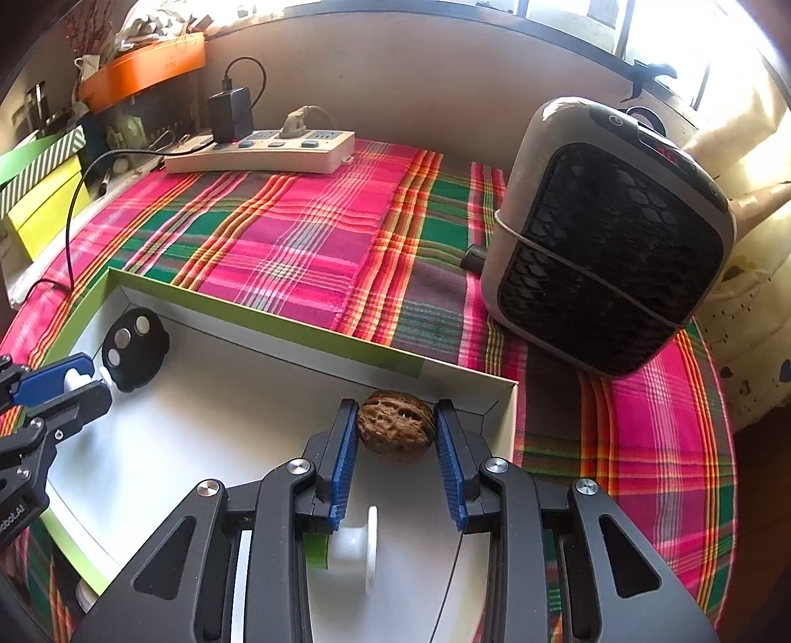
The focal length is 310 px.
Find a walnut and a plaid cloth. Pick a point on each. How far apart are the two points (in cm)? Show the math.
Walnut: pixel (396, 427), depth ≈ 10.1 cm
Plaid cloth: pixel (358, 251), depth ≈ 19.7 cm
Gap in the image plane ≈ 9.0 cm
Depth gap = 19.7 - 10.1 = 9.6 cm
Total distance = sqrt(gap in the image plane^2 + depth gap^2) = sqrt(9.0^2 + 9.6^2) = 13.2 cm
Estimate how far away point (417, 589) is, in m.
0.09
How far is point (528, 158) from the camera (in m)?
0.10
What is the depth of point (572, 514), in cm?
5.8
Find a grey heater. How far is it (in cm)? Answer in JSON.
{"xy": [613, 235], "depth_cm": 9.4}
